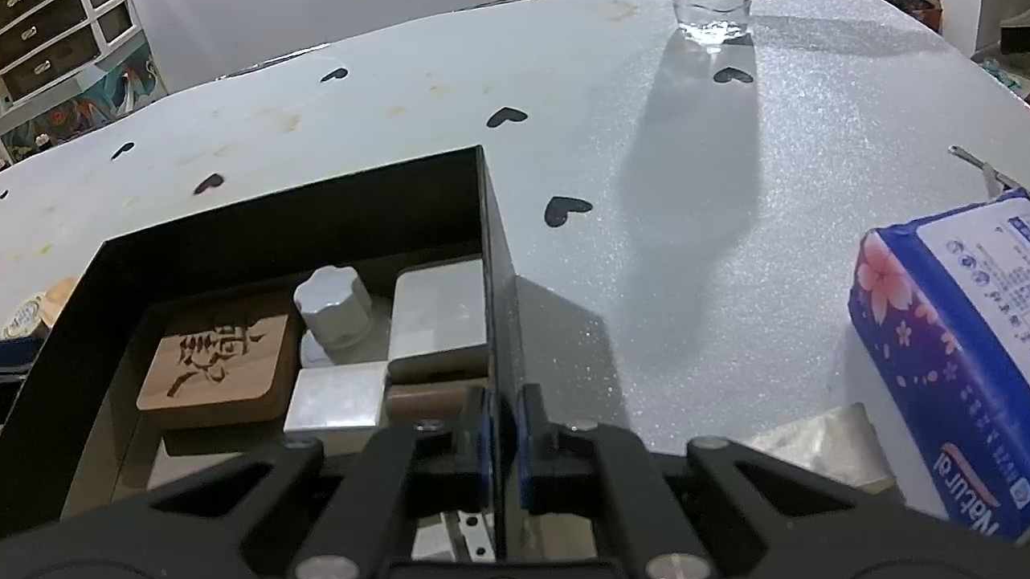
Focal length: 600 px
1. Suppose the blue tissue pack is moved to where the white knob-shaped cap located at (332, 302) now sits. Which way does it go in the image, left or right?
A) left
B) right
A
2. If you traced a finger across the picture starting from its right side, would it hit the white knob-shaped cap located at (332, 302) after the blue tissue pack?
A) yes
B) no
A
